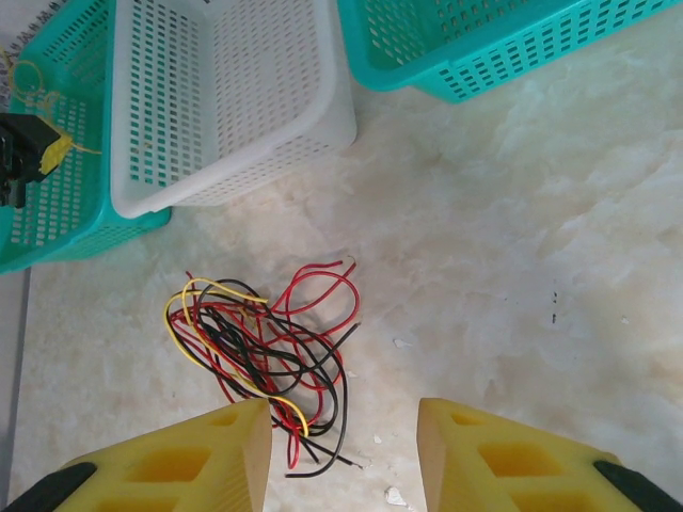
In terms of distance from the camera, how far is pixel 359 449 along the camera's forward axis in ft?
1.11

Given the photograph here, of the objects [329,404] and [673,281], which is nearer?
[673,281]

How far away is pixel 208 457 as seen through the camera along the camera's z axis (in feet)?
0.22

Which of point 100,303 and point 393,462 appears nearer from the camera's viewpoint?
point 393,462

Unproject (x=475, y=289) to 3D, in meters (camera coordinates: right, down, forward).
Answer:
(0.100, 0.022, 0.312)

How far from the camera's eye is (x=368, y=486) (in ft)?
1.08

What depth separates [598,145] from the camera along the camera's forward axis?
0.936 ft

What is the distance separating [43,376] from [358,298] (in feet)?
1.84

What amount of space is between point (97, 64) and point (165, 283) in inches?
14.96

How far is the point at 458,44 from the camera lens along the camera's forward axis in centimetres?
23.7

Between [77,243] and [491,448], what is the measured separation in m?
0.54

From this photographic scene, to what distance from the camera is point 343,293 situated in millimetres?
373

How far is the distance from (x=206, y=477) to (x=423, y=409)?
47mm

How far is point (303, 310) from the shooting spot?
1.242 feet

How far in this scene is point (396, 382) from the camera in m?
0.33

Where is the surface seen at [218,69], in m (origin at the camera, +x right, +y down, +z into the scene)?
(-0.152, -0.235, 0.515)

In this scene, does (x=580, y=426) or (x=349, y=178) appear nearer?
(x=580, y=426)

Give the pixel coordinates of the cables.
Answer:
[260, 340]
